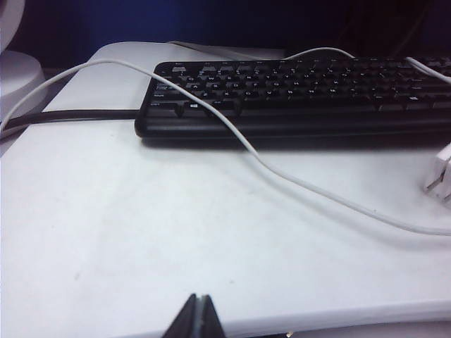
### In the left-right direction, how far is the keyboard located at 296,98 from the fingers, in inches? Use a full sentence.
The left-right offset of the keyboard located at 296,98 with respect to the end effector is 2.4 in to the right.

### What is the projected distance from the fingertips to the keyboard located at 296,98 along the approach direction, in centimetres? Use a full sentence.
The along-axis distance from the fingertips to the keyboard located at 296,98 works out to 19.5 cm.

